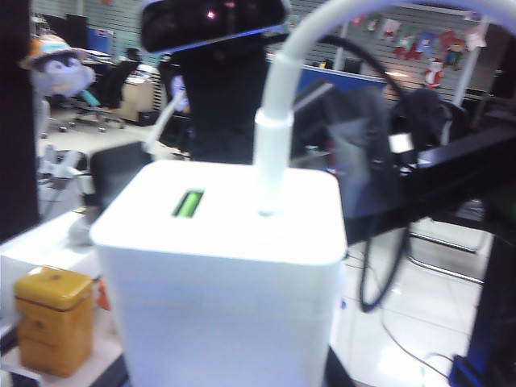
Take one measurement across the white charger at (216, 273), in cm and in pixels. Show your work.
True size: about 4.1 cm
Edges: (102, 273), (339, 273)
Apparent size = 339 - 102 = 237 px
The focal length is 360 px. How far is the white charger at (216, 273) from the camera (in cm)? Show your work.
Depth = focal length * true size / apparent size = 360 * 4.1 / 237 = 6.2 cm
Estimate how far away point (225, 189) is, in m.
0.073
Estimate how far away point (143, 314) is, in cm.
7.0
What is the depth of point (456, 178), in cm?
29.9
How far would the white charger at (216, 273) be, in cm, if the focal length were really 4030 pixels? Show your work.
Depth = focal length * true size / apparent size = 4030 * 4.1 / 237 = 69.7 cm
